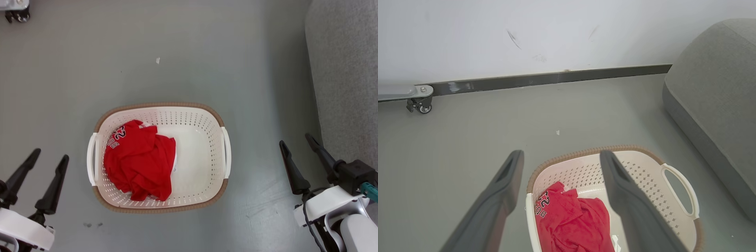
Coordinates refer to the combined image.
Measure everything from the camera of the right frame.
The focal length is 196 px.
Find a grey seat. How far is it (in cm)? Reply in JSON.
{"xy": [747, 110], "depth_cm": 42.2}
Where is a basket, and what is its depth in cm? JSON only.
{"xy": [648, 181], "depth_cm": 42.4}
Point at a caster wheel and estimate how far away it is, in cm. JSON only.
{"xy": [421, 104], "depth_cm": 54.3}
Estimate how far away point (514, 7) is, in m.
0.50
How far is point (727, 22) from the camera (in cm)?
47.7
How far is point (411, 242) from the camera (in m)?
0.37
